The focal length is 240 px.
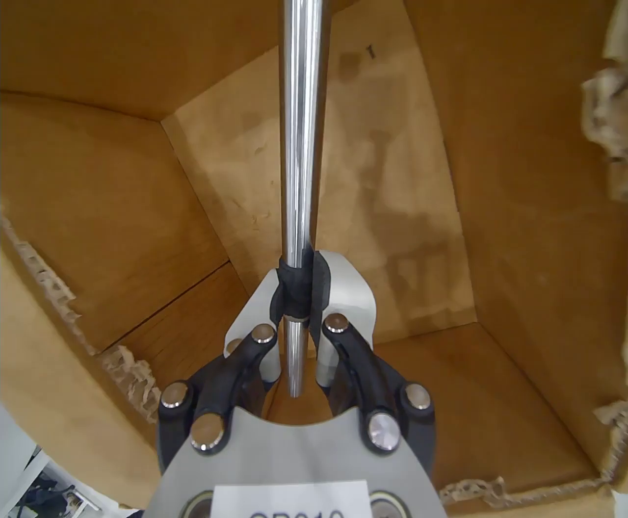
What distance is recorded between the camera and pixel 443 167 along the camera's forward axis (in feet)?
0.618

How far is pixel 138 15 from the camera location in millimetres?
101

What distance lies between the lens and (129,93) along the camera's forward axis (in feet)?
0.513

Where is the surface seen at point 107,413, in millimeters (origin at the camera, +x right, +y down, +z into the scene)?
(-110, 84, 123)

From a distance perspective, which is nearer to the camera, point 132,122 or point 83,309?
point 83,309

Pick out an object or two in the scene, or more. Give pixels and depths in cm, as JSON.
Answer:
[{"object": "bare box floor", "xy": [403, 205], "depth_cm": 20.6}, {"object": "shiny metal rod", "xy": [300, 146], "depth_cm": 8.5}]

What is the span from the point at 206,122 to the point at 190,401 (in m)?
0.223

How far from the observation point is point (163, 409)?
0.068 meters

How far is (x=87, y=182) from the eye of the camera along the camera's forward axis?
0.139 m

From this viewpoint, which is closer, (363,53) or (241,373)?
(241,373)

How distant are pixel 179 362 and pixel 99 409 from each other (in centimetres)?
4.8

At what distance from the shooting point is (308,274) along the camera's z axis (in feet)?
0.373

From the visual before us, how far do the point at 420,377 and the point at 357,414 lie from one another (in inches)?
6.79

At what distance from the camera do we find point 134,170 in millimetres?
175

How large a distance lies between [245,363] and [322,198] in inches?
6.62

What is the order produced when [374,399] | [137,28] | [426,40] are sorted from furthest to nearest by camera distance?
[426,40] → [137,28] → [374,399]

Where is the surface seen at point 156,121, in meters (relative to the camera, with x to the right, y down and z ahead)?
(-0.141, -0.126, 0.210)

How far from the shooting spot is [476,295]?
212mm
